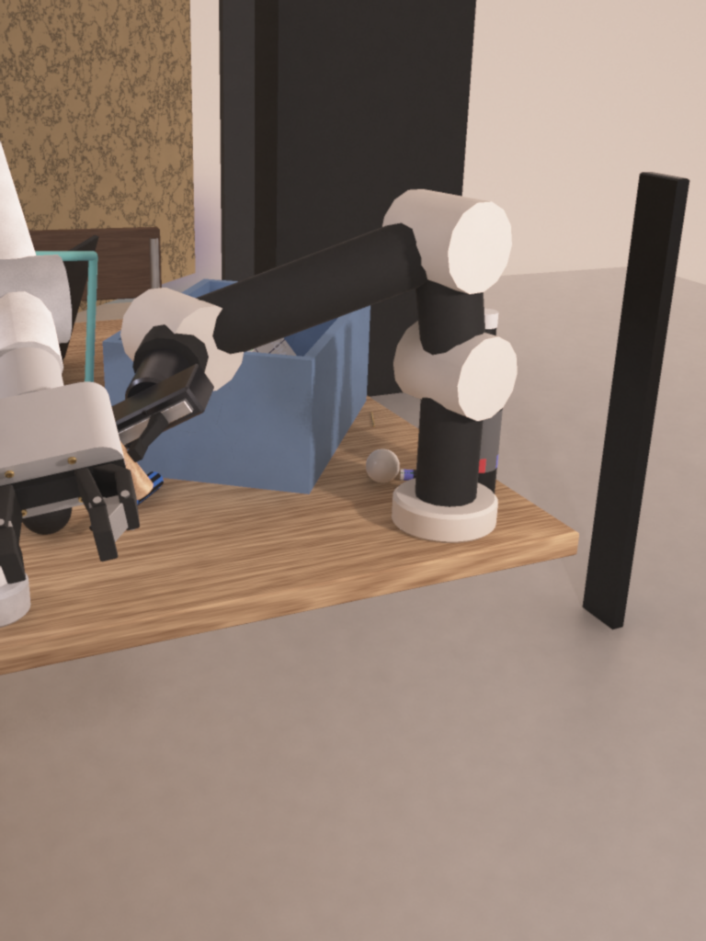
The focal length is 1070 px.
> Where along the depth axis is the ball seen at (382, 465), counting from the camera?
approximately 133 centimeters
> How far off is the surface at (21, 459) from whoever took this picture?
approximately 59 centimeters
> what is distance between the ball seen at (382, 465) and the surface at (486, 269)
approximately 33 centimeters
> what is distance between the surface at (21, 459) and the surface at (148, 168)
approximately 572 centimeters
> Roughly how far is the surface at (662, 238) from the surface at (691, 409) in the actual scene?
approximately 221 centimeters
> the depth at the surface at (662, 238)?
approximately 241 centimeters
> Report the depth value at the surface at (486, 269).
approximately 110 centimeters
> Checking: how far is the surface at (506, 287) from the surface at (96, 410)?
approximately 615 centimeters
